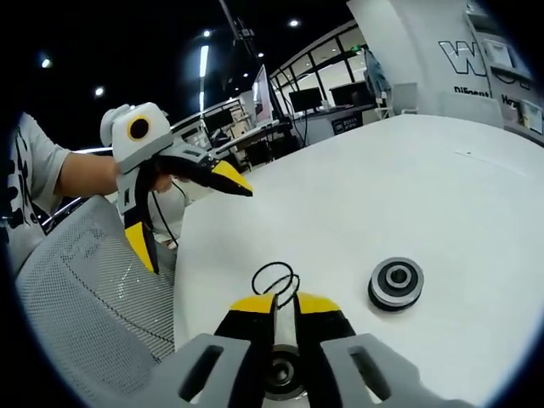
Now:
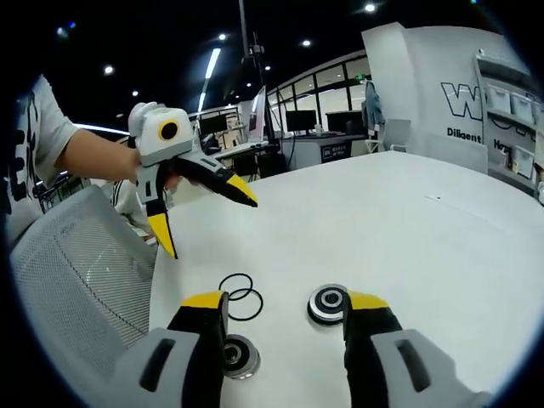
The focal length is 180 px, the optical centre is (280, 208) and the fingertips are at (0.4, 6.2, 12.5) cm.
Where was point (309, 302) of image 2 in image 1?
[371, 284]
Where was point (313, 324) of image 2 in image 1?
[378, 312]
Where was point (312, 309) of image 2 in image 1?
[376, 294]
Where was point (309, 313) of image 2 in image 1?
[372, 299]
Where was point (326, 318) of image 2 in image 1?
[395, 303]
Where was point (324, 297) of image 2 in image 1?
[389, 276]
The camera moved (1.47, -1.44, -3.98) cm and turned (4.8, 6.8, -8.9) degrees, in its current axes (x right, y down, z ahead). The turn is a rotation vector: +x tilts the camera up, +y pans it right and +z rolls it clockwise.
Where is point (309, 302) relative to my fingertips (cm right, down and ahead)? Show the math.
Match in image 1: (371, 284)
Lens distortion: too large to triangulate
Depth by eye ≈ 14.7 cm
Right of the camera ≈ 2.7 cm
Down from the camera ≈ 8.6 cm
From the fingertips = (right, down, depth) − fingertips = (2.7, 8.6, 14.7) − (0.4, 6.2, 12.5) = (2.3, 2.4, 2.2) cm
Between the fingers? no
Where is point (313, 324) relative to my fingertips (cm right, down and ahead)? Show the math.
Match in image 1: (378, 312)
Lens distortion: too large to triangulate
Depth by eye ≈ 14.0 cm
Right of the camera ≈ 3.1 cm
Down from the camera ≈ 10.7 cm
From the fingertips = (right, down, depth) − fingertips = (3.1, 10.7, 14.0) − (0.4, 6.2, 12.5) = (2.7, 4.5, 1.5) cm
Between the fingers? no
